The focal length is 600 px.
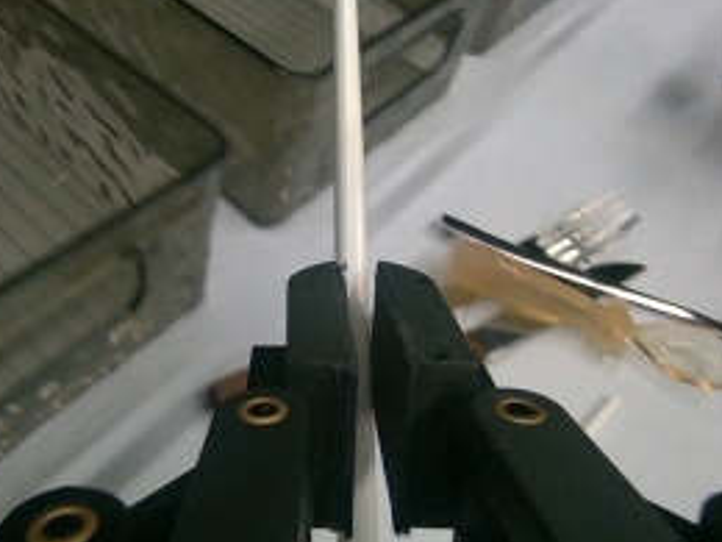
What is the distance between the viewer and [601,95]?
370mm

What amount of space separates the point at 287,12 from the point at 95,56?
183mm

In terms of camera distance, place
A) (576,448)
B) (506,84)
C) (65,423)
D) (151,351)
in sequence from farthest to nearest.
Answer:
(506,84) > (151,351) > (65,423) > (576,448)

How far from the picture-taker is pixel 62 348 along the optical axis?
16.5 cm

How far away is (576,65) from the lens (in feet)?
1.260

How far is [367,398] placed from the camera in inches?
3.86

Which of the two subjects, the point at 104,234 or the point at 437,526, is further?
the point at 104,234

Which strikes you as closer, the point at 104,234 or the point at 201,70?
the point at 104,234

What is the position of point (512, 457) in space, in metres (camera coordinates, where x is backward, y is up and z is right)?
(-0.064, -0.019, 0.016)

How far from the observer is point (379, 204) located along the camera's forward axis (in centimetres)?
27.2

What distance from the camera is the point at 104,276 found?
0.151 metres

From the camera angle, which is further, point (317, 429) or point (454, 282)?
point (454, 282)

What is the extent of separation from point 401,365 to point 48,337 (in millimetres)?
118

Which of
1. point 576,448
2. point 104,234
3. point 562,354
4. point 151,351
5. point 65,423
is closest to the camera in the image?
point 576,448

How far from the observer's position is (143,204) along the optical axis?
0.480 feet

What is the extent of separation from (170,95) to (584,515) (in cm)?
15.6

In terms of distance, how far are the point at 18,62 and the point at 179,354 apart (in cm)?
12.6

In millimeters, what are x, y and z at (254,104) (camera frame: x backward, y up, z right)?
(-203, 57, -37)

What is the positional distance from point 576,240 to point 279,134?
155 mm

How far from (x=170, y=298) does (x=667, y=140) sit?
0.983ft

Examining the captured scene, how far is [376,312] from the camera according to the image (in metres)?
0.099

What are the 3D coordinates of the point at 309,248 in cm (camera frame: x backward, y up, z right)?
(-24.8, 0.9, -2.2)

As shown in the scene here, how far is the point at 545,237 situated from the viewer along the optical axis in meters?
0.285
